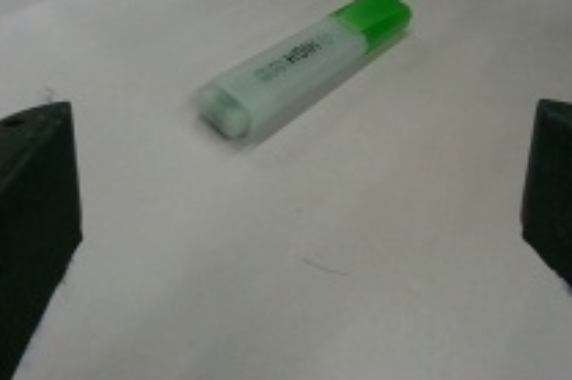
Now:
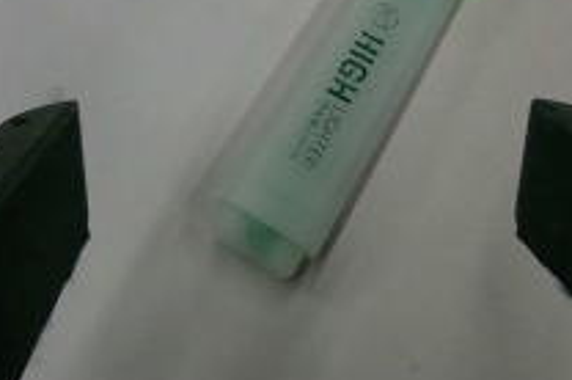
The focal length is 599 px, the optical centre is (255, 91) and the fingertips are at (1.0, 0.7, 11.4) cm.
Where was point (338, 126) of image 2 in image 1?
[284, 71]
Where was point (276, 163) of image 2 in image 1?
[245, 73]
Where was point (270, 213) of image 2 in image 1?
[236, 92]
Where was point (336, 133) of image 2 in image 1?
[282, 73]
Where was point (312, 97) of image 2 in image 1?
[273, 56]
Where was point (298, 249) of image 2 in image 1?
[247, 116]
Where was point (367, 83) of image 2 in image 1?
[306, 60]
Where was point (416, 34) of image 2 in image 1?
[340, 51]
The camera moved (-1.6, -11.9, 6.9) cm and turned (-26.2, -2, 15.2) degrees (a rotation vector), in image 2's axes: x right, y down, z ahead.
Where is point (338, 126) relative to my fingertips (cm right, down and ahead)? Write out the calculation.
Match in image 1: (284, 71)
Lens distortion: small
With the camera's turn undone = (284, 71) rotated by (26.2, 2, -15.2) degrees = (263, -237)
Disparity in y = -237 - 126 = -363 px
Pixels from centre = -237 - 91 = -328 px
Depth = (focal length * move down - pixels from centre * move ahead) / disparity = (599 * (-11.9) - (-328) * 6.9) / (-363) = (-7128.1 - (-2263.2)) / (-363) = -4864.9 / (-363) = 13.4 cm
Right of the camera = (x - centre x) * depth / focal length = (338 - 255) * 13.4 / 599 = 1.9 cm
Down from the camera = (y - centre y) * depth / focal length = (126 - 91) * 13.4 / 599 = 0.8 cm
Offset = (right, down, depth) - fingertips = (1.9, 0.8, 13.4) - (1.0, 0.7, 11.4) = (0.9, 0.1, 2.0) cm
Between the fingers? no
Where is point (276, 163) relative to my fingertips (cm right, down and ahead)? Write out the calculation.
Match in image 1: (245, 73)
Lens distortion: small
With the camera's turn undone = (245, 73) rotated by (26.2, 2, -15.2) degrees = (221, -222)
Disparity in y = -222 - 163 = -385 px
Pixels from centre = -222 - 91 = -313 px
Depth = (focal length * move down - pixels from centre * move ahead) / disparity = (599 * (-11.9) - (-313) * 6.9) / (-385) = (-7128.1 - (-2159.7)) / (-385) = -4968.4 / (-385) = 12.9 cm
Right of the camera = (x - centre x) * depth / focal length = (276 - 255) * 12.9 / 599 = 0.5 cm
Down from the camera = (y - centre y) * depth / focal length = (163 - 91) * 12.9 / 599 = 1.6 cm
Offset = (right, down, depth) - fingertips = (0.5, 1.6, 12.9) - (1.0, 0.7, 11.4) = (-0.5, 0.9, 1.5) cm
Between the fingers? maybe
